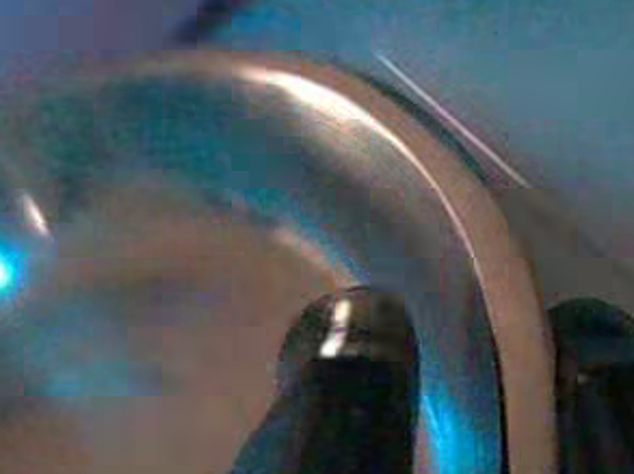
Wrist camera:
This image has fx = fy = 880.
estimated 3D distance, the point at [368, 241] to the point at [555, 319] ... 4.4 centimeters.
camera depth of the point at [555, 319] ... 9.6 centimeters.
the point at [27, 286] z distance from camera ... 17.7 centimeters.
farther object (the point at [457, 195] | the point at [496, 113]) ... The point at [496, 113].
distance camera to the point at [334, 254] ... 14.4 centimeters.
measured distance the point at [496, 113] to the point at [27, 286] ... 9.7 centimeters.
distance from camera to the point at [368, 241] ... 13.5 centimeters.
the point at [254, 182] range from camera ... 15.6 centimeters.
